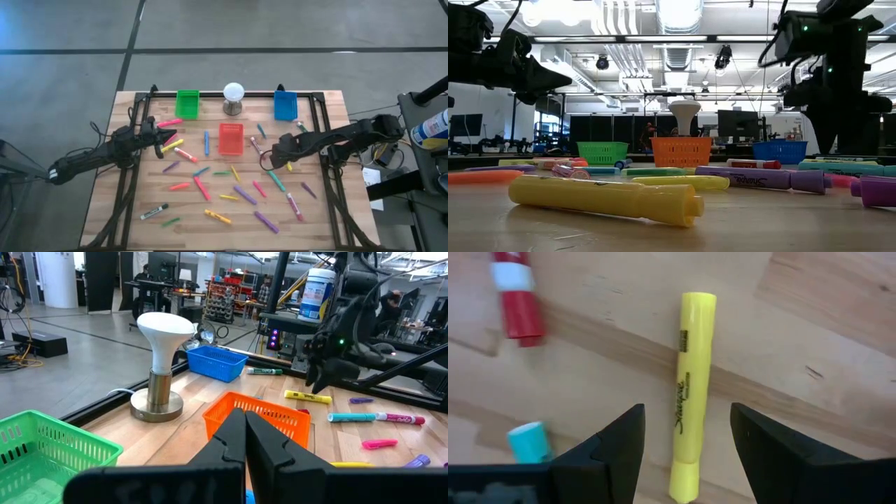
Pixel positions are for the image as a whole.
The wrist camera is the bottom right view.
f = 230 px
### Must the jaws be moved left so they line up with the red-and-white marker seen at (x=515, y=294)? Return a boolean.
True

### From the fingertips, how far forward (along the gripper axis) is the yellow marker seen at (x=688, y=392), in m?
Roughly 0.019 m

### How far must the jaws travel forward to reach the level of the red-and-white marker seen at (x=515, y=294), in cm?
Roughly 2.7 cm

